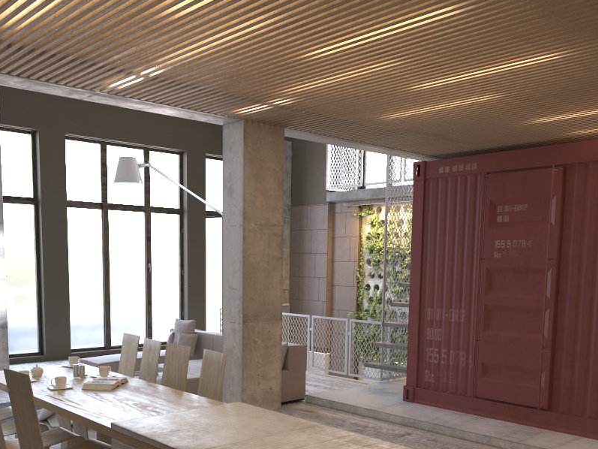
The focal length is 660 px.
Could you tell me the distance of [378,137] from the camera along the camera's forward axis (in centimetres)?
741

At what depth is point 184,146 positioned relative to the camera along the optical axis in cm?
1452

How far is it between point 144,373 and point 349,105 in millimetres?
3035

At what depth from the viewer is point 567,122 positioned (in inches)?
259

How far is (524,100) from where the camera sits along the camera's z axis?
5.75m

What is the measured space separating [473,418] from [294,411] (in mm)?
2212

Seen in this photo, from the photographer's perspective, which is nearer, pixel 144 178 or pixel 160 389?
pixel 160 389

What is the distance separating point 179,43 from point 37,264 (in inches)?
360

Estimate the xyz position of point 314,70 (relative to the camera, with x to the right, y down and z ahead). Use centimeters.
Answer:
(11, -107, 496)

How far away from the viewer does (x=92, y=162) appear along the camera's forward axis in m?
13.3

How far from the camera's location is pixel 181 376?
5.54 meters

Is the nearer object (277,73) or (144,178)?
(277,73)

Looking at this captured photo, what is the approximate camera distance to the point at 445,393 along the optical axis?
811 centimetres

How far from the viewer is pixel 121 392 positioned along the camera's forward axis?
16.4ft

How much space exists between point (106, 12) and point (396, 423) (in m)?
5.68

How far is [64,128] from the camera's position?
12694mm

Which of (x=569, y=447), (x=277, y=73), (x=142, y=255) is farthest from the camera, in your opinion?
(x=142, y=255)

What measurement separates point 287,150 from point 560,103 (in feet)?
30.5

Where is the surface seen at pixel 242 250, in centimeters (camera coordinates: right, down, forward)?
(-55, 25, 647)

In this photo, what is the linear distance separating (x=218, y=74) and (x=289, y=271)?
9902 millimetres

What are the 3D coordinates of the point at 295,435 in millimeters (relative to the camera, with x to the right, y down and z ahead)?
(-19, 1210, 3675)

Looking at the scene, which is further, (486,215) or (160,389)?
(486,215)

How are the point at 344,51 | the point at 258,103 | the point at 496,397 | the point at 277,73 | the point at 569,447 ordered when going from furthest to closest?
1. the point at 496,397
2. the point at 569,447
3. the point at 258,103
4. the point at 277,73
5. the point at 344,51
